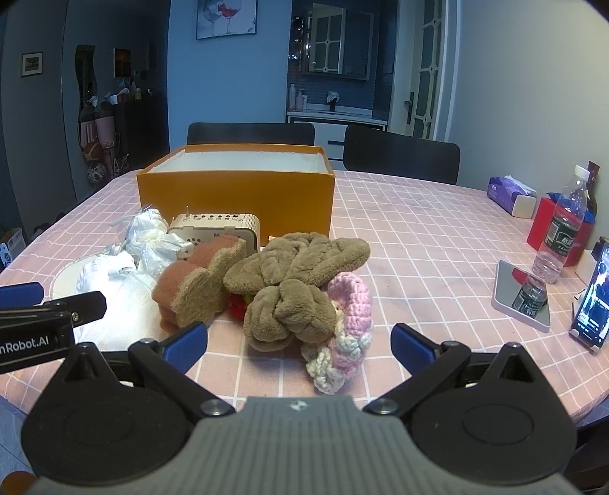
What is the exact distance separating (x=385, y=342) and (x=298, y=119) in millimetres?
2069

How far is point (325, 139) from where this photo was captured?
6.828 feet

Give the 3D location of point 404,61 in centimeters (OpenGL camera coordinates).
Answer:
(77.3, 146.9, -163.9)

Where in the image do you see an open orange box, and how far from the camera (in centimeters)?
(236,194), 38.5 centimeters

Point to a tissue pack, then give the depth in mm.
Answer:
(510, 194), 655 mm

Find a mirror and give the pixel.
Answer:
[522,297]

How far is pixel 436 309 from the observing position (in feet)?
1.082

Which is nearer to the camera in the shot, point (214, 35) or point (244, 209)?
point (244, 209)

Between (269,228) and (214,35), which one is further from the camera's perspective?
(214,35)

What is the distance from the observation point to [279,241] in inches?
11.58

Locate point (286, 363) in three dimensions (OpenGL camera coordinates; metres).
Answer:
(-0.013, -0.098, -0.259)

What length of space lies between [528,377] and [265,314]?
18.9 cm

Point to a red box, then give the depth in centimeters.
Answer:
(541, 229), 47.9 centimeters

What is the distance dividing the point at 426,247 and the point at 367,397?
0.316 metres

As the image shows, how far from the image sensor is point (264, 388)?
0.765 ft

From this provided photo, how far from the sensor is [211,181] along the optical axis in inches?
14.65

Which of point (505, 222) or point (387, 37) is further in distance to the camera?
point (387, 37)

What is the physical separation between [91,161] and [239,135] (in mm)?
2412

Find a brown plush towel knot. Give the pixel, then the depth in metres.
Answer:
(293,282), 0.237 metres

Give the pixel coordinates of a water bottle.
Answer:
(563, 229)

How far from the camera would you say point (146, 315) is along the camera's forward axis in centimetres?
24.9

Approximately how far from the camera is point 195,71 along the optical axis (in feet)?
5.514

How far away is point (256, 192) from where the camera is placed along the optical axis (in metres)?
0.384
